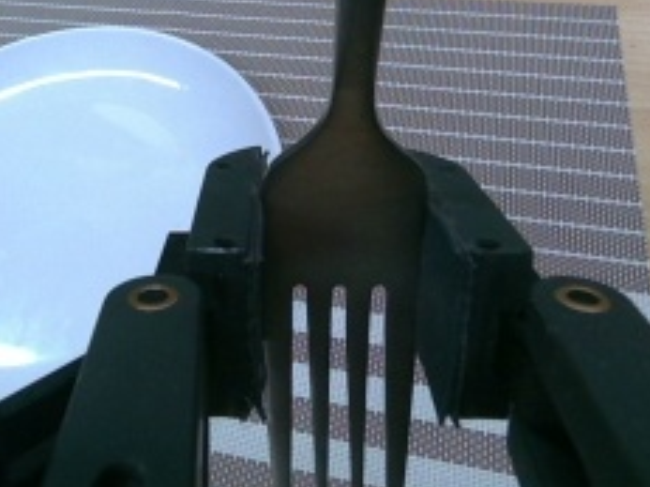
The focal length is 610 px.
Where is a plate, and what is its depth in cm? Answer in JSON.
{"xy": [7, 201], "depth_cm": 26.6}
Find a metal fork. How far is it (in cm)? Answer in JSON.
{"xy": [341, 187], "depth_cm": 8.8}
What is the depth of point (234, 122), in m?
0.265
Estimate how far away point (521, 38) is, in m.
0.292
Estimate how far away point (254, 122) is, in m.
0.260
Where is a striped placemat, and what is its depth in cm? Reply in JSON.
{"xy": [505, 88], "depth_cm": 27.5}
